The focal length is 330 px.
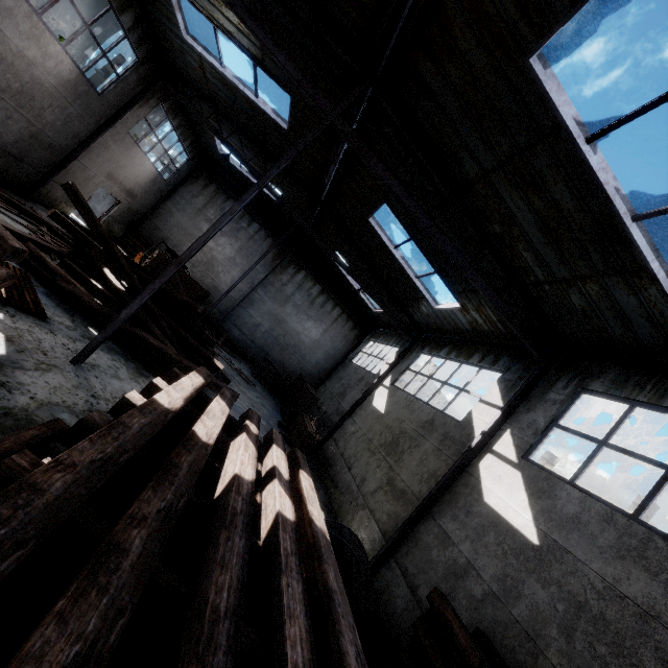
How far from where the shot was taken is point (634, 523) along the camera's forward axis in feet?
16.4

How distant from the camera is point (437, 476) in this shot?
28.6 ft

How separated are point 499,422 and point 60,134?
17.6 m

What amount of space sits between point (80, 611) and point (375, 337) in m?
21.6

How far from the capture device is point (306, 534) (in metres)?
3.40

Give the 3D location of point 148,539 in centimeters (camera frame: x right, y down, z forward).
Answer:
(-95, 105, 171)

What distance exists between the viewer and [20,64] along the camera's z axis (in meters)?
9.60

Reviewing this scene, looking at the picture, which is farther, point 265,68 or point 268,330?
point 268,330

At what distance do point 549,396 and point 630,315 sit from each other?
245 centimetres

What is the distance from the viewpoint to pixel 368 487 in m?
10.6

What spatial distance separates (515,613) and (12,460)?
22.6ft

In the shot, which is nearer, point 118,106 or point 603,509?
point 603,509

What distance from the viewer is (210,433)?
3316 mm

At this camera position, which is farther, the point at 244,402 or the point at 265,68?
the point at 244,402

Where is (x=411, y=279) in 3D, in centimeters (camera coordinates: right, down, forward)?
(310, -218, 1330)

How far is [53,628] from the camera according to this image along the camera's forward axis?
111 cm

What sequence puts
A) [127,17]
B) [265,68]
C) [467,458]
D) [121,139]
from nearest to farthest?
[467,458] < [265,68] < [127,17] < [121,139]

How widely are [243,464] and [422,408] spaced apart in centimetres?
935

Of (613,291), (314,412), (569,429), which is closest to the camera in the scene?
(613,291)

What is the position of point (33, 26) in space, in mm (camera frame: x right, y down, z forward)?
(-8240, -8441, 9172)

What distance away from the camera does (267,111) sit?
11773mm

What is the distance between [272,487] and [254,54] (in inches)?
453

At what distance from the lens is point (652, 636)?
407 cm
